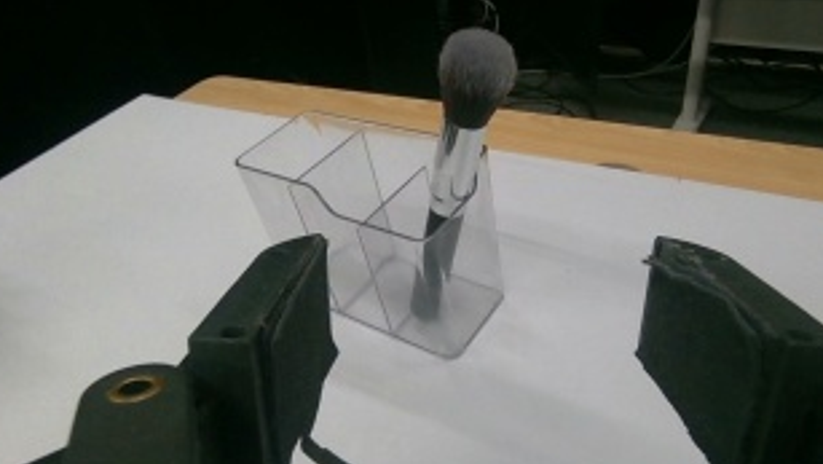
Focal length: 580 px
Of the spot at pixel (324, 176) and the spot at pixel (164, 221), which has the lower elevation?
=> spot at pixel (164, 221)
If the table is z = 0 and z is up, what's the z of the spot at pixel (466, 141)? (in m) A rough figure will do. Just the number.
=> 0.12
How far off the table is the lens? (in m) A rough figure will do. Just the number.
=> 0.25
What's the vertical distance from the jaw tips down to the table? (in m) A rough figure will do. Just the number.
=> 0.17
